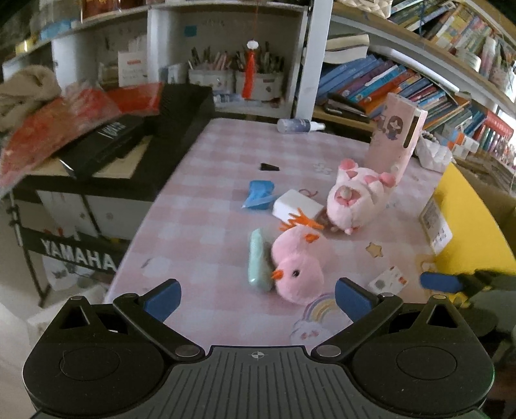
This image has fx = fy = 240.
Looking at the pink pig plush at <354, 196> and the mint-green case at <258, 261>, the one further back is the pink pig plush.
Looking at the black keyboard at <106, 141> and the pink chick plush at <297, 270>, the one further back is the black keyboard.
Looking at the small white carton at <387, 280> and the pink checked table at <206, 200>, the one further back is the pink checked table.
